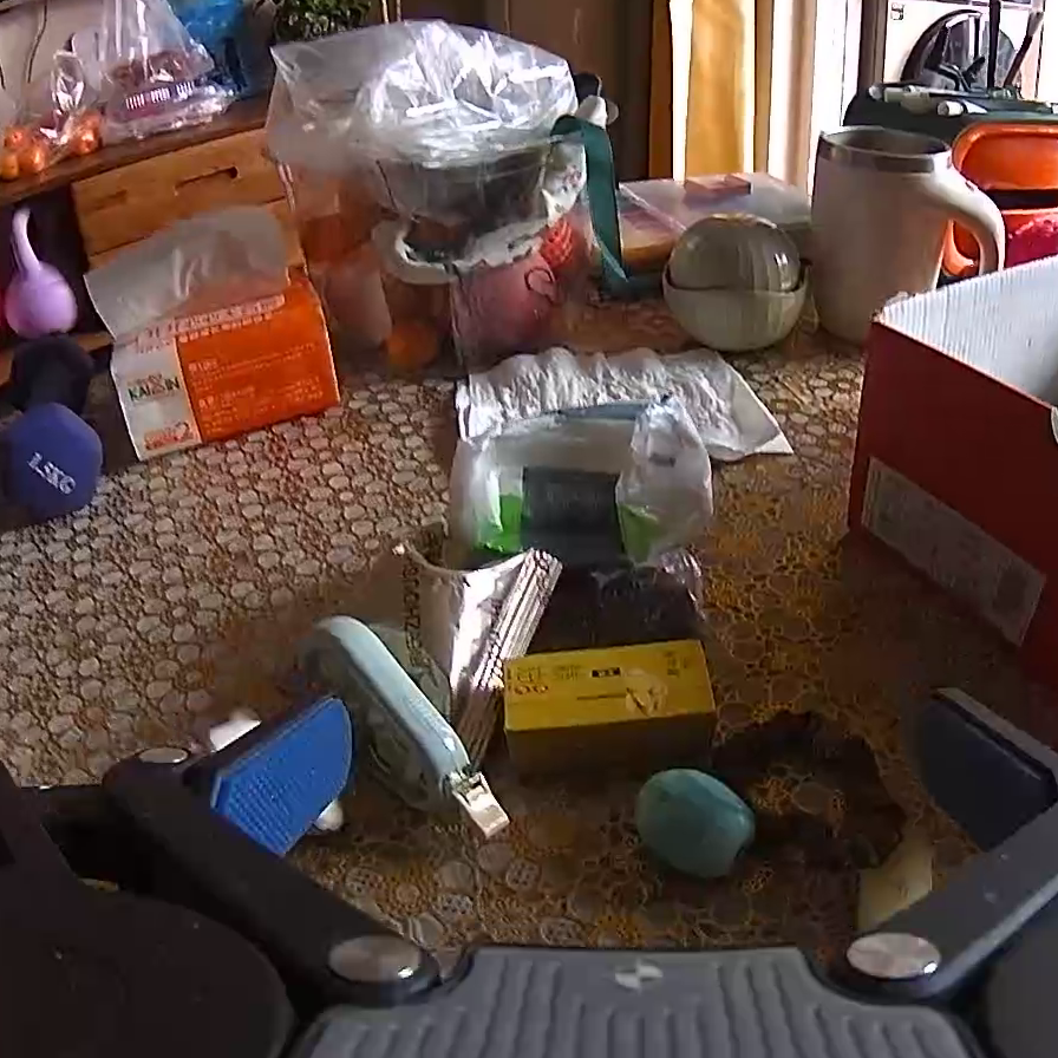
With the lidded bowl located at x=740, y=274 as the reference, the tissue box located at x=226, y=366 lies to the left in the picture.
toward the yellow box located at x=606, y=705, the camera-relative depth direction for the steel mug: closer
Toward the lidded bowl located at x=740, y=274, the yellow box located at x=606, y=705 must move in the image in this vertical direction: up.
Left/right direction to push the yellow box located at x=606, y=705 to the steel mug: right.
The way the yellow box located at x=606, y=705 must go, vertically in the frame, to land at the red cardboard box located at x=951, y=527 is up.
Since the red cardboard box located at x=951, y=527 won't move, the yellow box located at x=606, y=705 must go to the right in the image to meet it.
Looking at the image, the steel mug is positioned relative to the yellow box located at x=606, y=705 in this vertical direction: up.
